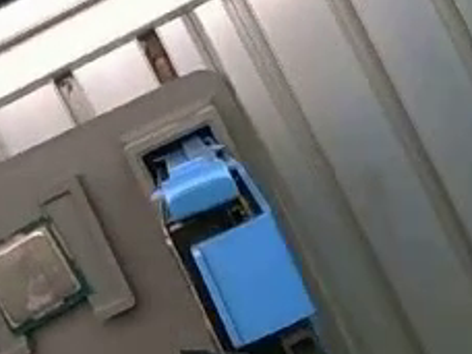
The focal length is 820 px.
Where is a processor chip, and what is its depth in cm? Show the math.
Location: (30, 274)
Endpoints: (8, 238), (51, 316)
Span in pixels = sqrt((51 - 8)^2 + (316 - 238)^2) = 89 px
Real span: about 3.6 cm
Depth = focal length * real span / span in pixels = 820 * 3.6 / 89 = 33.2 cm
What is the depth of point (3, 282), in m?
0.329
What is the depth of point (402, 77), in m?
0.349
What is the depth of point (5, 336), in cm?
33.3
